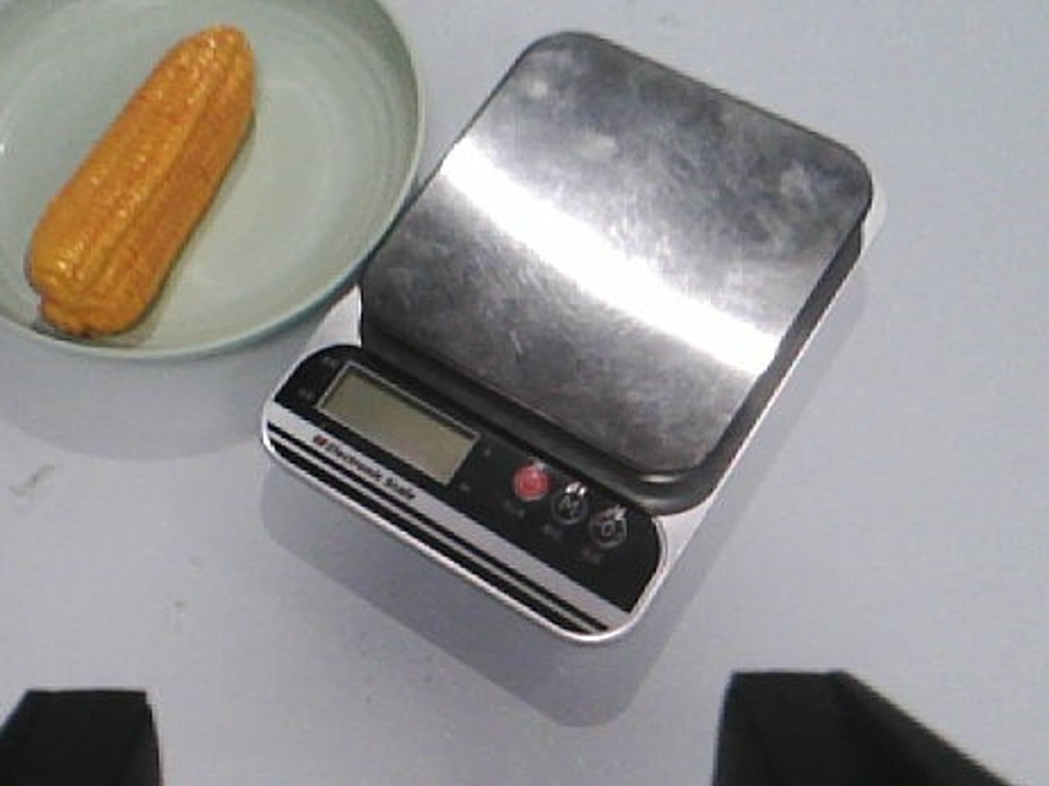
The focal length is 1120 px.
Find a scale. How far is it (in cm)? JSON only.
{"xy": [536, 389], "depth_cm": 36.2}
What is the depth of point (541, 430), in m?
0.37
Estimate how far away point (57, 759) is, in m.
0.10
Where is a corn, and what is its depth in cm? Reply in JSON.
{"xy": [107, 241], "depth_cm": 39.0}
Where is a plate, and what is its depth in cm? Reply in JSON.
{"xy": [319, 180], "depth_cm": 44.1}
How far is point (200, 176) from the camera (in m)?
0.42
